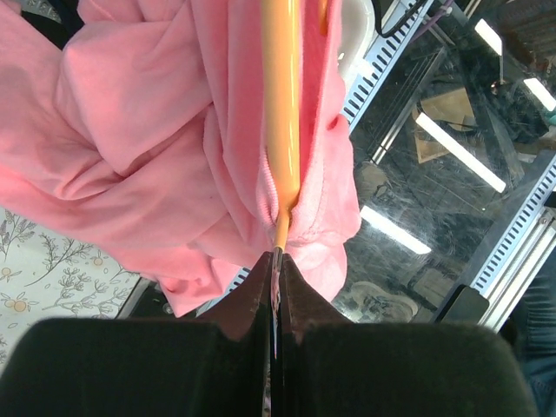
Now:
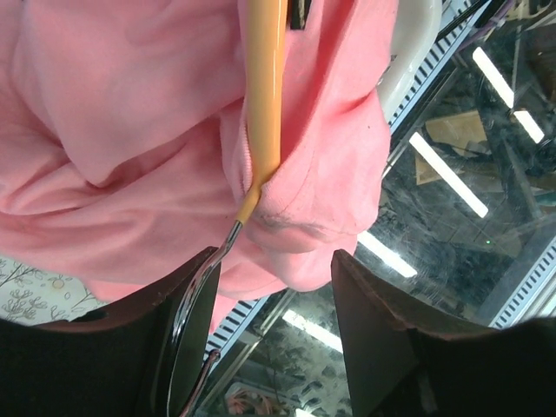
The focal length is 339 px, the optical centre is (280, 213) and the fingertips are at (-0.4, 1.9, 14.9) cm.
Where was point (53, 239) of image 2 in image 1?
[90, 217]
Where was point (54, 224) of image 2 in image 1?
[91, 205]
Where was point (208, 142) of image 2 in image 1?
[195, 132]
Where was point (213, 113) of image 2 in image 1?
[199, 112]
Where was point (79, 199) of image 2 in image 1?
[108, 185]
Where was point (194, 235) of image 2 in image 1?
[189, 210]
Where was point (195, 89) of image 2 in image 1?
[185, 96]
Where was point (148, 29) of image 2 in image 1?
[147, 60]
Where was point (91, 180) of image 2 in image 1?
[117, 171]
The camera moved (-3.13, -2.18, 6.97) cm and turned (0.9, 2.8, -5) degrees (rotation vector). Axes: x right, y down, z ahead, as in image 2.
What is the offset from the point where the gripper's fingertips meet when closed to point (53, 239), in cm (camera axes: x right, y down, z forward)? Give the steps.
Match in image 1: (90, 217)
Lens distortion: small
Corrected for the turn = (90, 217) rotated by (-0.9, -2.8, 5) degrees = (68, 205)
Parallax in y = 205 - 239 = -34 px
Pixels from centre = 205 - 213 = -8 px
Depth = (focal length · move down - pixels from centre · move ahead) / parallax = (339 · (-2.18) - (-8) · 6.97) / (-34) = (-739.02 - (-55.76)) / (-34) = -683.26 / (-34) = 20.1 cm
Right of the camera ≈ -13.7 cm
Down from the camera ≈ 1.6 cm
From the fingertips = (right, down, depth) - fingertips = (-13.7, 1.6, 20.1) - (-0.4, 1.9, 14.9) = (-13.3, -0.3, 5.2) cm
Between the fingers? no
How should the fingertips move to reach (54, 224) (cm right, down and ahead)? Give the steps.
Match in image 1: (91, 205)
Lens distortion: small
Corrected for the turn = (91, 205) rotated by (-0.9, -2.8, 5) degrees = (70, 193)
Parallax in y = 193 - 224 = -31 px
Pixels from centre = 193 - 213 = -20 px
Depth = (focal length · move down - pixels from centre · move ahead) / parallax = (339 · (-2.18) - (-20) · 6.97) / (-31) = (-739.02 - (-139.4)) / (-31) = -599.62 / (-31) = 19.3 cm
Right of the camera ≈ -13.0 cm
Down from the camera ≈ 0.7 cm
From the fingertips = (right, down, depth) - fingertips = (-13.0, 0.7, 19.3) - (-0.4, 1.9, 14.9) = (-12.6, -1.2, 4.4) cm
Between the fingers? no
